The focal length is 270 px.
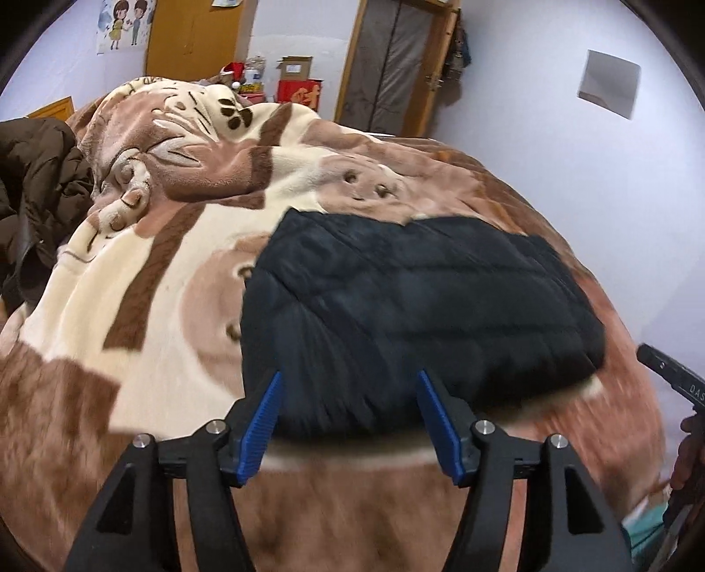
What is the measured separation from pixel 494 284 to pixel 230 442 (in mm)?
252

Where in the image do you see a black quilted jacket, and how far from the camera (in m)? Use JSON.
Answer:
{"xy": [419, 299], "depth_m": 0.224}

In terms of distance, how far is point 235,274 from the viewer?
0.346 metres

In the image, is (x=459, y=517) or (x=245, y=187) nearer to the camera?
(x=459, y=517)

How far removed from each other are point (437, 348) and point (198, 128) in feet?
2.041

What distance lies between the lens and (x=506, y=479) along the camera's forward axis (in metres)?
0.050

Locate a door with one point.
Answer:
(391, 66)

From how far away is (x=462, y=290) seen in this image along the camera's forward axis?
23.1cm

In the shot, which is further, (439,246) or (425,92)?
(425,92)

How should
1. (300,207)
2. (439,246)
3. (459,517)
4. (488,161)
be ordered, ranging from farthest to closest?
(488,161), (300,207), (439,246), (459,517)

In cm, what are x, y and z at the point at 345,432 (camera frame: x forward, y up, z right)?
(17.8, -9.3, -0.2)

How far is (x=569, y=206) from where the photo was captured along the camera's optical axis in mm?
1003

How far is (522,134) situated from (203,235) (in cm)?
184.5

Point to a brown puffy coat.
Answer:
(35, 185)

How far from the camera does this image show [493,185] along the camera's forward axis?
0.676m

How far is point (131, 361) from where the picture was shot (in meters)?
0.228

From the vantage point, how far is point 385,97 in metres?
2.318

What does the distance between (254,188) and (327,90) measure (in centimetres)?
233.8

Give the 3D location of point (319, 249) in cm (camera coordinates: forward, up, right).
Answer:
(25.8, 5.1, -2.8)

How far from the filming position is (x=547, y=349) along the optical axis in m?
0.206
